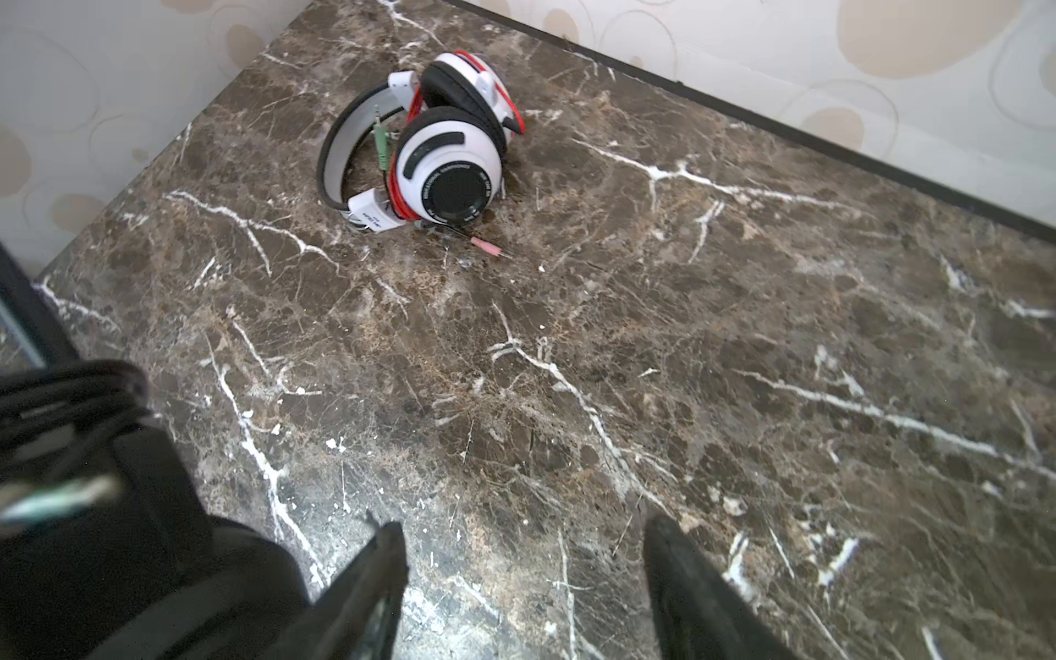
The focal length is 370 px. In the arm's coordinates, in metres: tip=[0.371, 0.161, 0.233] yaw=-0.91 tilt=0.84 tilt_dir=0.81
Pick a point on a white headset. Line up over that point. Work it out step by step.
White headset: at (449, 154)
Going straight down, the gripper lands at: (568, 494)
Gap right in the image ≈ -0.084 m
Gap up in the image ≈ 0.252 m
Image right, in the arm's axes = (cos(yaw), sin(yaw)) = (cos(-0.91), sin(-0.91)) = (0.614, -0.790)
Image up, in the arm's axes = (-sin(yaw), cos(yaw)) = (0.790, 0.614)
Move = gap right × image right + gap up × image up = -0.084 × (0.614, -0.790) + 0.252 × (0.790, 0.614) = (0.148, 0.221) m
Target = tip + move = (0.371, 0.161) + (0.148, 0.221) = (0.519, 0.382) m
Length of the move = √(0.148² + 0.221²) = 0.266 m
Already lined up (within 0.02 m)? 0.266 ≥ 0.02, so no
